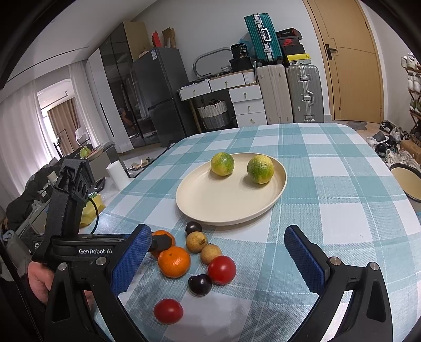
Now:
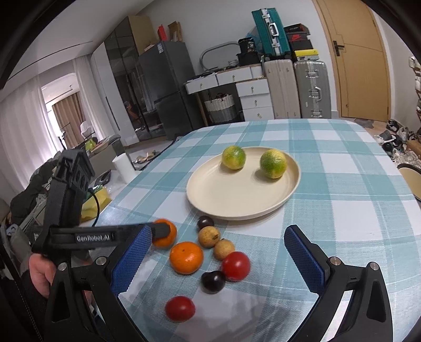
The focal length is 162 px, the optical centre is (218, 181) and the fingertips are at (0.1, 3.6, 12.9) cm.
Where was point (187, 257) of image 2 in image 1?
[174, 261]
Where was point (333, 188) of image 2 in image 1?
[321, 191]
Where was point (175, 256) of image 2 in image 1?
[163, 260]
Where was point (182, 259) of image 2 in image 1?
[169, 263]
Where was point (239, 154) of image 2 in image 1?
[227, 161]
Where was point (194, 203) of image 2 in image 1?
[183, 209]
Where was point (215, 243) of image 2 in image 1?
[202, 248]
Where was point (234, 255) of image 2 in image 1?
[219, 259]
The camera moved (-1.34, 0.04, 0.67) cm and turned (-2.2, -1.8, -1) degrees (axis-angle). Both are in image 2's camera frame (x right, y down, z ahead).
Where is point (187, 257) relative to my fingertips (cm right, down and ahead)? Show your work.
In image 1: (174, 261)
Lens distortion: too large to triangulate
Estimated depth: about 18.9 cm
Right of the camera: about -3.9 cm
Down from the camera: about 9.6 cm
Offset = (right, down, depth) - fingertips = (-3.9, 9.6, 18.9) - (0.1, 3.6, 12.9) = (-4.0, 6.0, 6.0) cm
Is that point where the fingertips would close? no
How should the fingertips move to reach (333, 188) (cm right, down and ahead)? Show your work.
In image 1: (321, 191)
Lens distortion: too large to triangulate
Estimated depth: about 24.8 cm
Right of the camera: about 21.6 cm
Down from the camera: about 1.2 cm
Offset = (right, down, depth) - fingertips = (21.6, 1.2, 24.8) - (0.1, 3.6, 12.9) = (21.5, -2.4, 11.9) cm
Is that point where the fingertips would close? no
